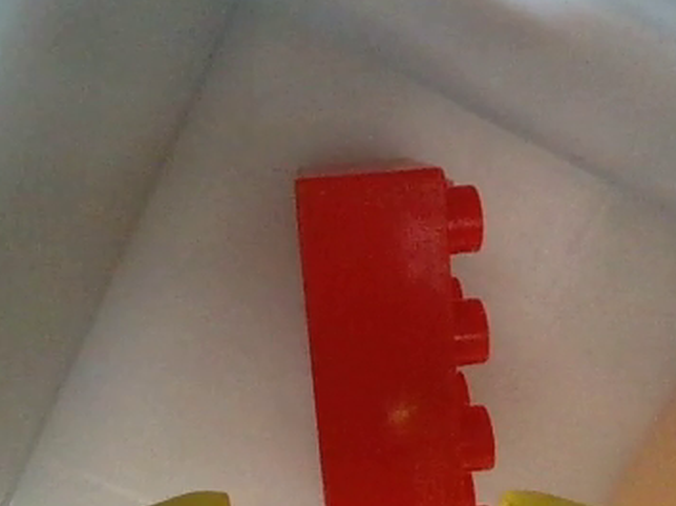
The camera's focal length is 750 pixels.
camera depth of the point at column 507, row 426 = 13.5 centimetres.
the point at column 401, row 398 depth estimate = 10.3 centimetres.
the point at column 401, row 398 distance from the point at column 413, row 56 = 5.5 centimetres.
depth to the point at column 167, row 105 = 12.1 centimetres.
